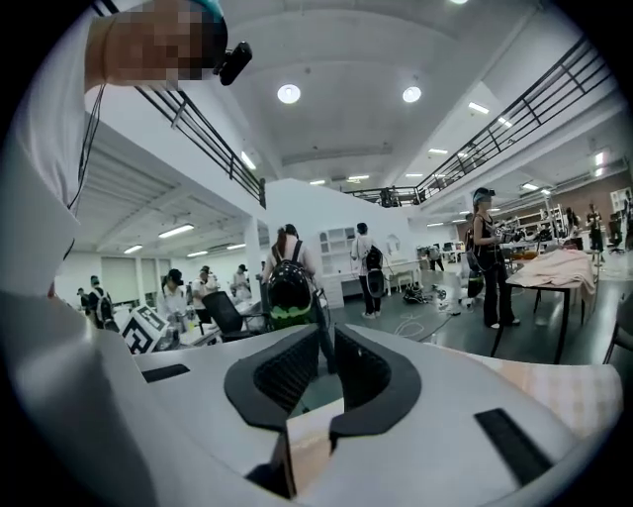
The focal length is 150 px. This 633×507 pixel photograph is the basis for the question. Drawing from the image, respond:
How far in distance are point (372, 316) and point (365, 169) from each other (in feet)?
25.606

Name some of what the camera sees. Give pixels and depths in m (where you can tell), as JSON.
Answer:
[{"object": "person", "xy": [288, 244], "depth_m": 1.252}, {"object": "beige checked tablecloth", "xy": [581, 387]}, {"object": "black backpack", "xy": [290, 288], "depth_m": 0.986}]

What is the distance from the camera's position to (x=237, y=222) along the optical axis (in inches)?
136.92

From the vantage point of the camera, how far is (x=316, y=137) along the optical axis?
198.81 inches

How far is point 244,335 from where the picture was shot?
104.7cm

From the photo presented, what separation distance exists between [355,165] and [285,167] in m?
3.600

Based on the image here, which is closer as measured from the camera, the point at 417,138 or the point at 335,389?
the point at 335,389

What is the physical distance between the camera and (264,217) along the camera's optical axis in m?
3.826

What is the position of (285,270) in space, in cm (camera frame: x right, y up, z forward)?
(-26.6, -12.0, 100.6)

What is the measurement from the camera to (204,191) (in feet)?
5.610

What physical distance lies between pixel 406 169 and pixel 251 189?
21.878ft

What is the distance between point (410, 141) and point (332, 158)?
11.637 feet

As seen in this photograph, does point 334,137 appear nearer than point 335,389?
No

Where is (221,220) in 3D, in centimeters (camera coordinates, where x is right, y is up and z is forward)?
(-274.4, 88.5, 347.5)

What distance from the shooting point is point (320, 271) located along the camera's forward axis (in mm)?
3716

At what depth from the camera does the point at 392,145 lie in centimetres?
568.4

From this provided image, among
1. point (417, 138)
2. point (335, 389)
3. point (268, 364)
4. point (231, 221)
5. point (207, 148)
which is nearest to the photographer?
point (268, 364)

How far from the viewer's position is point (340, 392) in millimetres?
999
